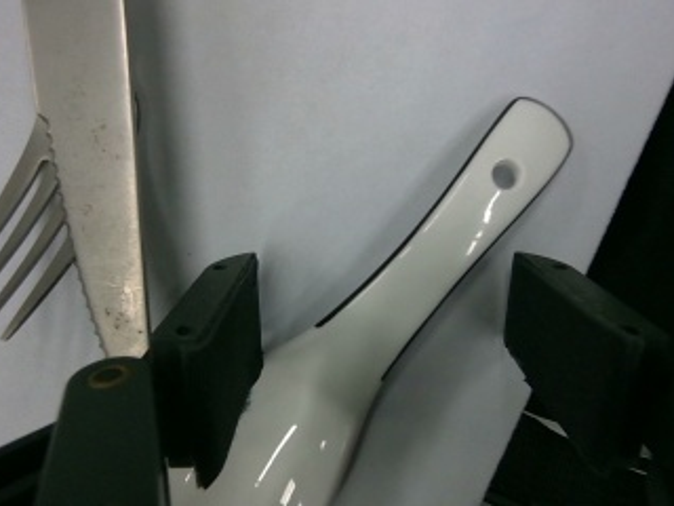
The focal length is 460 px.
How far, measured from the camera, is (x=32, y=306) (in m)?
0.111

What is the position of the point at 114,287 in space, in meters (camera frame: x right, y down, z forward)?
(-0.047, 0.007, 0.097)

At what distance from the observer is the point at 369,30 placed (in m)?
0.104

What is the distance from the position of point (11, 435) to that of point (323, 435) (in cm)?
8.1

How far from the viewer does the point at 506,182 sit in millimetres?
99

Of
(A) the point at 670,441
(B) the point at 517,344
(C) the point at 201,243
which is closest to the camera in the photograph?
(A) the point at 670,441

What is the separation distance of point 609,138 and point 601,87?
1.2cm

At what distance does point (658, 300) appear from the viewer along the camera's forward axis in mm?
163

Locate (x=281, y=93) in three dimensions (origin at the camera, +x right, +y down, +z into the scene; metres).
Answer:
(-0.013, -0.037, 0.106)

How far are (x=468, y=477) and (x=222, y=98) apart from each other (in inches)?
4.33

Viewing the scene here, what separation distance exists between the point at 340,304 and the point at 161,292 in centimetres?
4.4

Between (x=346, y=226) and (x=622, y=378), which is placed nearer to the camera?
(x=622, y=378)

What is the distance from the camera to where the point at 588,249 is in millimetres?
107

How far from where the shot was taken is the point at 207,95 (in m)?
0.107

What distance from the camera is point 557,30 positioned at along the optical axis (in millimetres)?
102

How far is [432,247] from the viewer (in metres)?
0.099

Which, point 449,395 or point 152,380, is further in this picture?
point 449,395

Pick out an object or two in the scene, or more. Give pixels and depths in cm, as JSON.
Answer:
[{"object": "steel fork", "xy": [1, 262], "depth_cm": 11.2}, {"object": "white ceramic spoon", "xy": [397, 306], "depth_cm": 10.1}]
